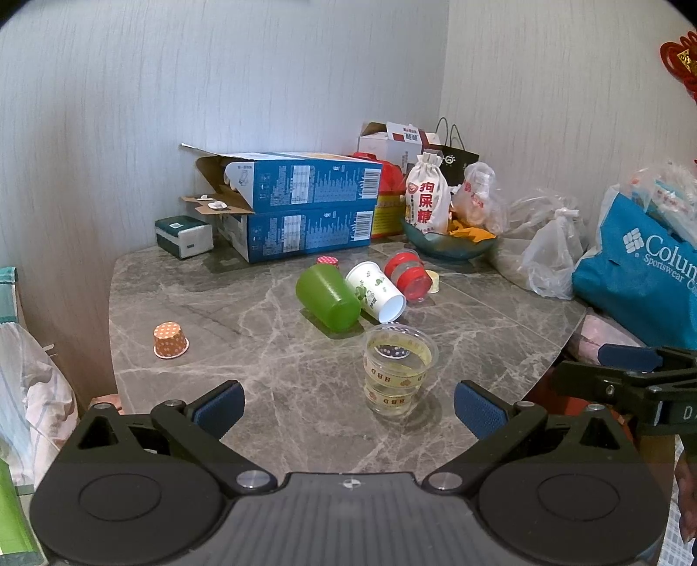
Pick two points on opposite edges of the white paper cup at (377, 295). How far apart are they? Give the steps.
Real size: about 10.2 cm
Edges: (353, 267), (397, 318)
Apparent size = sqrt((397 - 353)^2 + (318 - 267)^2) = 67 px
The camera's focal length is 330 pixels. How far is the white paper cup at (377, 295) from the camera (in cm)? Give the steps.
Depth = focal length * real size / apparent size = 330 * 10.2 / 67 = 50.2 cm
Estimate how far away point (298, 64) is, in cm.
68.7
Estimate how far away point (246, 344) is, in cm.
40.6
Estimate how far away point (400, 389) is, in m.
0.300
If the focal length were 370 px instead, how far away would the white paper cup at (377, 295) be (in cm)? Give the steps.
Depth = focal length * real size / apparent size = 370 * 10.2 / 67 = 56.3 cm
